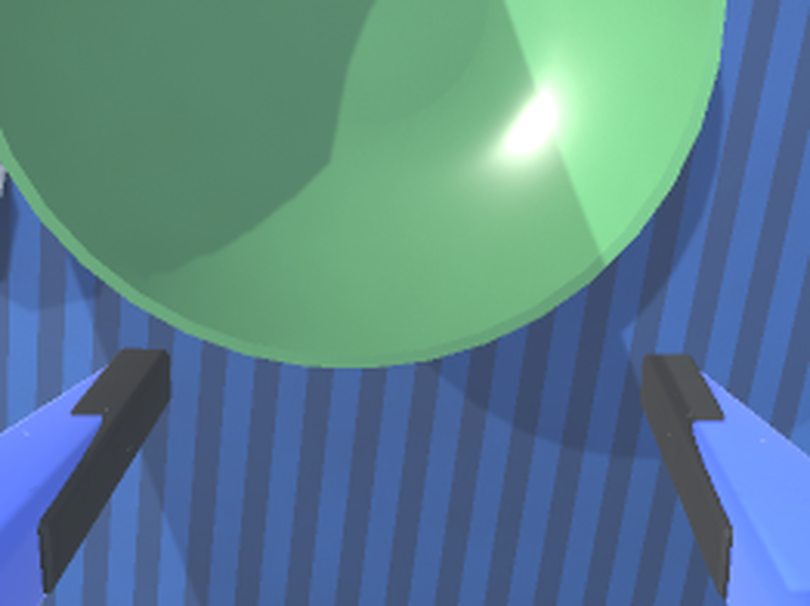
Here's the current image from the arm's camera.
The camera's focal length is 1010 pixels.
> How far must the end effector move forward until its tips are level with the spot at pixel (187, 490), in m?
around 0.127m
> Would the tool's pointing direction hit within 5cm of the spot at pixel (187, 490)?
no
